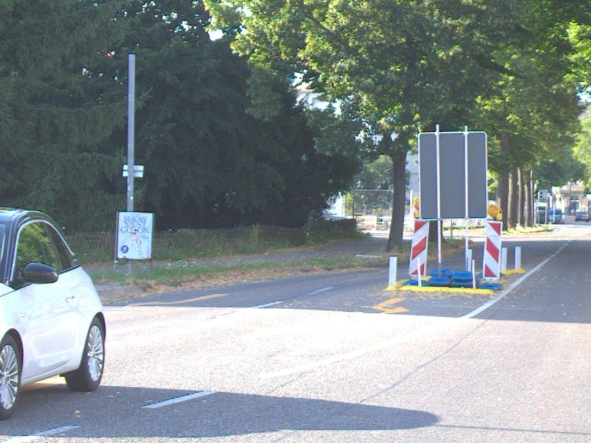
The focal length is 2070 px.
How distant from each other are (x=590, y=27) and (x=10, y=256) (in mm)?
64102

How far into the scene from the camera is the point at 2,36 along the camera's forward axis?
4400 centimetres

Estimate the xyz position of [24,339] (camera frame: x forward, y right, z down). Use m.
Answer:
(14.41, -1.88, 0.81)

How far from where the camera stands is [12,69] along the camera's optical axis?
43.9m

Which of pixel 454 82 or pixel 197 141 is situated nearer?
pixel 454 82

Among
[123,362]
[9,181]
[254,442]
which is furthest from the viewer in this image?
[9,181]

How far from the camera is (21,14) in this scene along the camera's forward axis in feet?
146

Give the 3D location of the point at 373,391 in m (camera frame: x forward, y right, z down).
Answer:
(17.38, 0.65, 1.42)

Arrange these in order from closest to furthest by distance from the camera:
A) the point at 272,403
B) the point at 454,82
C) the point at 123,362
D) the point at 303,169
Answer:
the point at 272,403
the point at 123,362
the point at 454,82
the point at 303,169

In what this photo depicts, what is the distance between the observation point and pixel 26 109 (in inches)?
1709

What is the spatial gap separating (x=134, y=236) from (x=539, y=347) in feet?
75.9

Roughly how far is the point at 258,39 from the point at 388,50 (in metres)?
4.68

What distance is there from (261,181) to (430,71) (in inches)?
528

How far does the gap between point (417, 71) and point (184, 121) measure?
39.8ft

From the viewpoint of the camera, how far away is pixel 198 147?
66093mm

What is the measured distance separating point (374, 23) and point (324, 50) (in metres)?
5.54

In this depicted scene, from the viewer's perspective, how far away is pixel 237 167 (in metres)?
67.7

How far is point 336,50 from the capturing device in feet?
193

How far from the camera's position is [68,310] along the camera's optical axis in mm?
15309

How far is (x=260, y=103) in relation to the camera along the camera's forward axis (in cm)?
6681

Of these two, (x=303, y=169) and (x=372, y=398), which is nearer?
(x=372, y=398)

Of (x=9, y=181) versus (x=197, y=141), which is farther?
(x=197, y=141)

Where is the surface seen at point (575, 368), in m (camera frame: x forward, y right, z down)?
(20.94, 2.83, 1.48)
